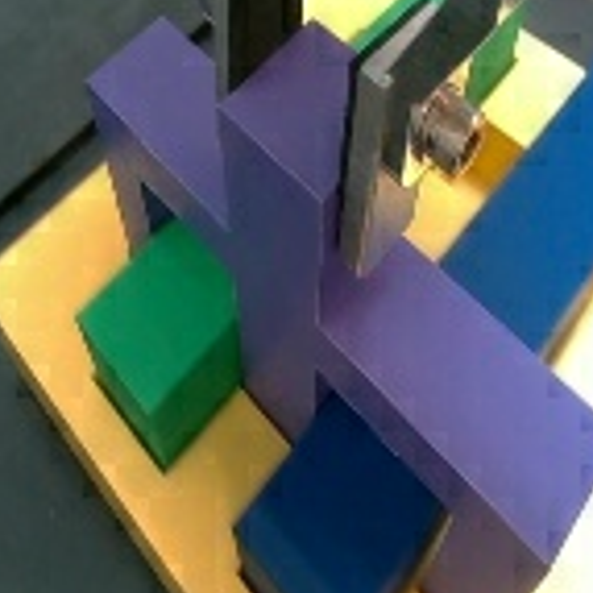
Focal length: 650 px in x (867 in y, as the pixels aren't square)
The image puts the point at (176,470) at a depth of 206 millimetres.
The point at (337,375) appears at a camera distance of 163 millimetres.
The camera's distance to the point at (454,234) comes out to 245 millimetres.
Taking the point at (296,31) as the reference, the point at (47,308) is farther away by 83 millimetres.
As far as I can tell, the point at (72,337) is 228 millimetres from the camera.
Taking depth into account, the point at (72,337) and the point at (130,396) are 47 millimetres apart.
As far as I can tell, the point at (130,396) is 194 millimetres from the camera.
